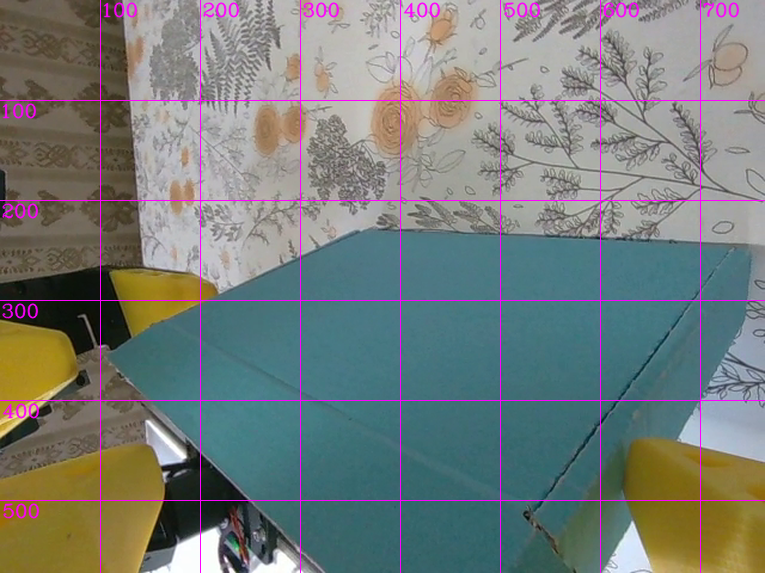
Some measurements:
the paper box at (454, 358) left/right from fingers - 0.7 in right
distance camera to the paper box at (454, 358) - 5.1 in
